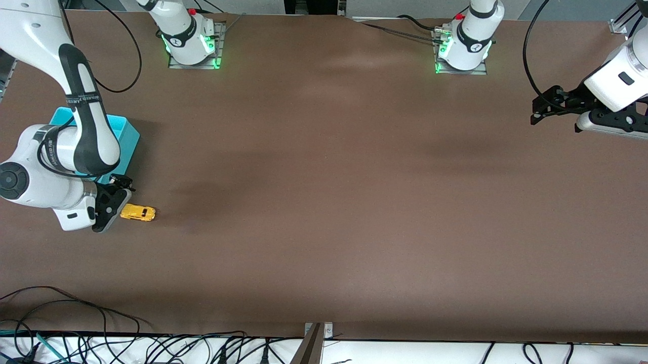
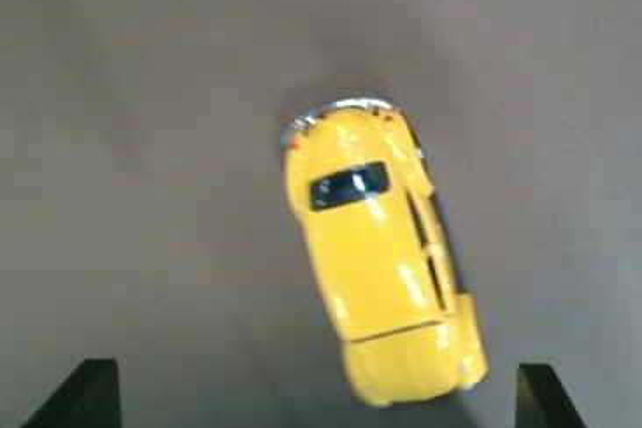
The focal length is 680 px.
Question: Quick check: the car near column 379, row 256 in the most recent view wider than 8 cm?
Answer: No

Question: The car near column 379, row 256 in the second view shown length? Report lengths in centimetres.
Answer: 10.1

